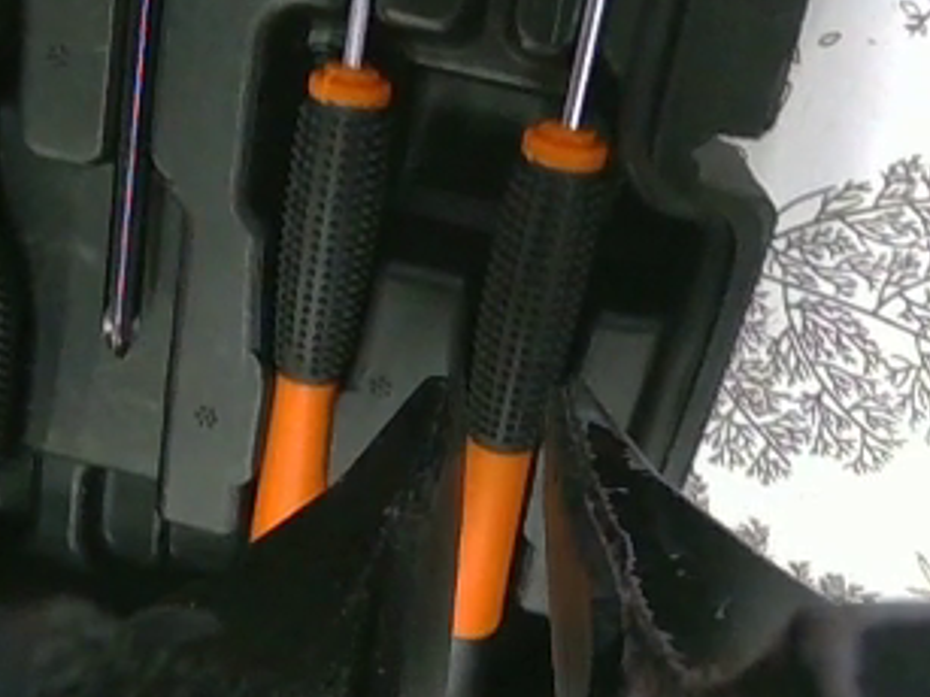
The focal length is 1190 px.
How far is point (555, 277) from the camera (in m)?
0.160
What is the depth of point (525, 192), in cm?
15.8
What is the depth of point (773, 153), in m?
0.179
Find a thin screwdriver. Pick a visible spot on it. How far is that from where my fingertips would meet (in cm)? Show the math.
Where the fingertips would meet: at (501, 401), depth ≈ 14.9 cm
Thin screwdriver: at (337, 165), depth ≈ 16.3 cm
Forward = object depth − fingertip depth = 16.3 − 14.9 = 1.4 cm
Right of the fingertips ≈ -2.2 cm
Down from the fingertips ≈ -3.1 cm
Total distance = √(forward² + right² + down²) = √(1.4² + (-2.2)² + (-3.1)²) = 4.1 cm
